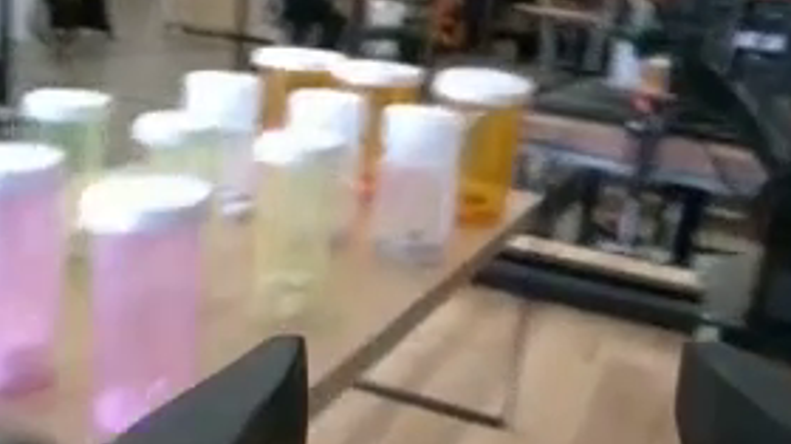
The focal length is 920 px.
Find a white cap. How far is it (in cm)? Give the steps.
Position in the image: (142, 202)
Endpoints: (80, 203), (207, 203)
Size in the image = 207 − 80 = 127 px
Real size ≈ 2.9 cm
Distance = focal length × real size ÷ size in the image = 920 × 2.9 ÷ 127 = 21.0 cm
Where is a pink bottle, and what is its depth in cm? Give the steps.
Position in the image: (4, 176)
Endpoints: (4, 142), (4, 391)
Size in the image = 391 − 142 = 249 px
Real size ≈ 6.4 cm
Distance = focal length × real size ÷ size in the image = 920 × 6.4 ÷ 249 = 23.6 cm
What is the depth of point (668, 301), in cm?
76.6
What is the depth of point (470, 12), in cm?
471.7
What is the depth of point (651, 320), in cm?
75.4
